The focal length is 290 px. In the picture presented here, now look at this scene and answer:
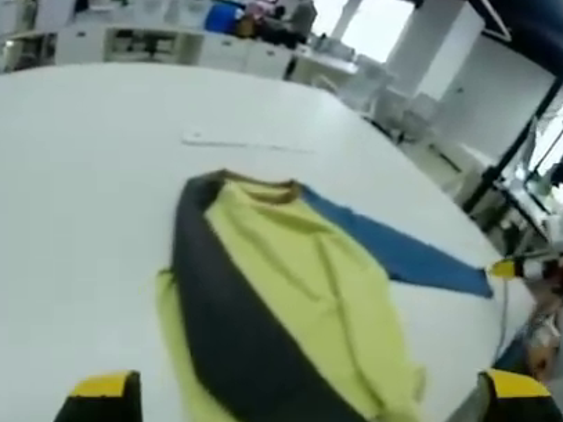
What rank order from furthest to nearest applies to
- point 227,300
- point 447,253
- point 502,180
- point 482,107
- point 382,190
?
point 482,107
point 502,180
point 382,190
point 447,253
point 227,300

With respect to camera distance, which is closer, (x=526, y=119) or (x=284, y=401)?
(x=284, y=401)

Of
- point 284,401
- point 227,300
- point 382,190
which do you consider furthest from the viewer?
point 382,190

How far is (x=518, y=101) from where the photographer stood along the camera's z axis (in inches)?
125.32

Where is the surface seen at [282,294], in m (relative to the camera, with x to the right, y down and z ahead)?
(0.001, 0.093, 0.322)

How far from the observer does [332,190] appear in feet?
1.821

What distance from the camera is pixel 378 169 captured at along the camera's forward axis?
28.71 inches

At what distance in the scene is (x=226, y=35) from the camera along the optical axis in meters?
2.032

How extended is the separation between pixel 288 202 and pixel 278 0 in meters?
5.281

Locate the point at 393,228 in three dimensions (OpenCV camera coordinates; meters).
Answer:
(0.208, 0.030, 0.520)

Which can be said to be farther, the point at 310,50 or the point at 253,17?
the point at 310,50

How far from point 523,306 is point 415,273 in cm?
37.5

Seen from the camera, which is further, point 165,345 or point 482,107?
point 482,107

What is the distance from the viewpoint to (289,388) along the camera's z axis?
0.757ft

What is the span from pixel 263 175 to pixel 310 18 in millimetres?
4692

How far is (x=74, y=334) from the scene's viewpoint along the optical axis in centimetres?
20.2

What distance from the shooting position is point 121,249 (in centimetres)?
29.4

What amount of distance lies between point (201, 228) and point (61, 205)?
0.660 ft

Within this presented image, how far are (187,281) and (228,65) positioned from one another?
232.9cm

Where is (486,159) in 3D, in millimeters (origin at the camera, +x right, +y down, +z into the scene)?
(1787, -523, 2125)

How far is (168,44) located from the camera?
11.333 ft

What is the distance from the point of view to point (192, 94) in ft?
2.388

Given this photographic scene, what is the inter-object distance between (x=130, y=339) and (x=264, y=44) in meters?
2.495
